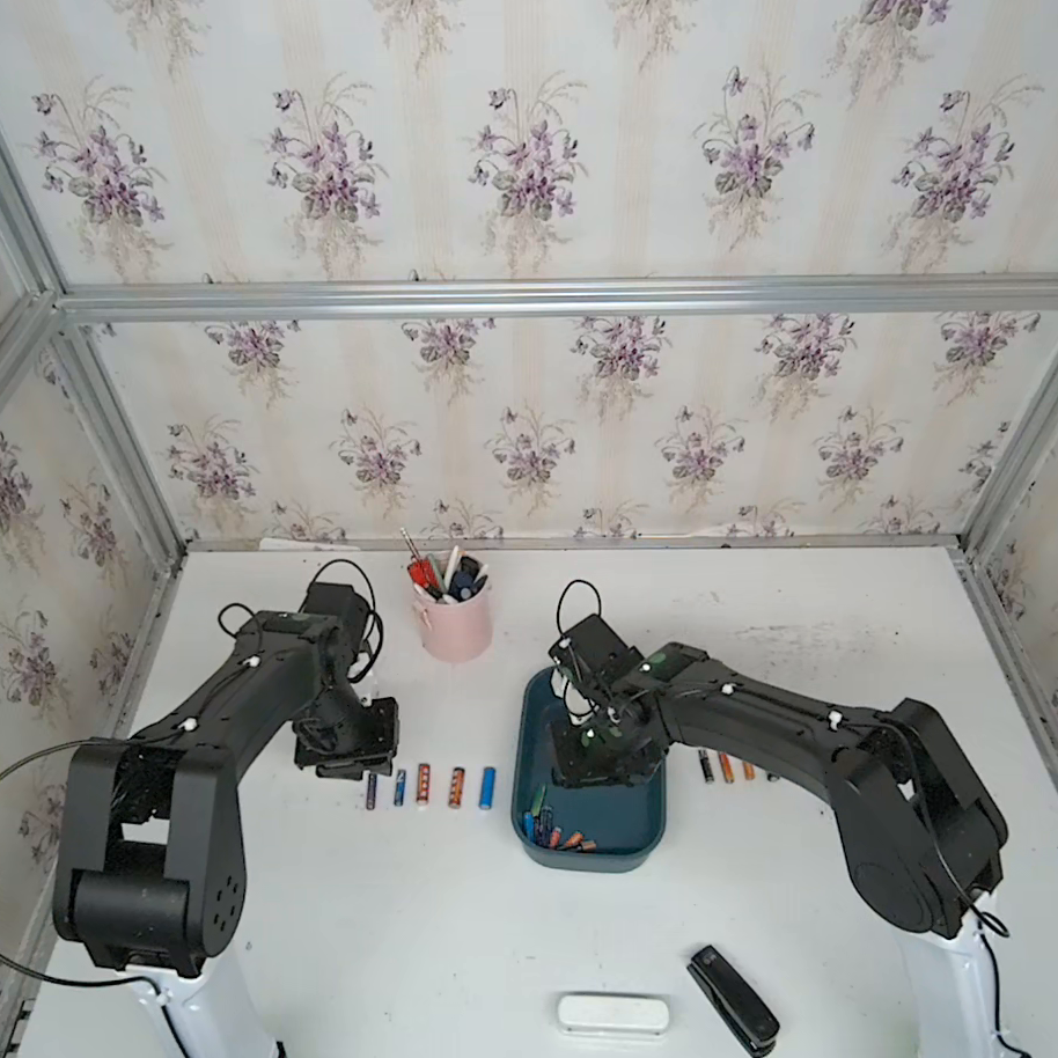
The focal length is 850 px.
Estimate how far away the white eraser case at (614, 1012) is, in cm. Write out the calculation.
Edges: (557, 1012), (670, 1012)
True size ≈ 10.7 cm
Apparent size = 670 - 557 = 113 px
Distance = focal length · true size / apparent size = 850 · 10.7 / 113 = 80.5 cm
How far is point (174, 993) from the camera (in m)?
0.534
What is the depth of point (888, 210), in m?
0.921
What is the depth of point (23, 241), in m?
0.887
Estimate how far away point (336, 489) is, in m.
1.188
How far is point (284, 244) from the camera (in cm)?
93.4
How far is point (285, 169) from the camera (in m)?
0.881
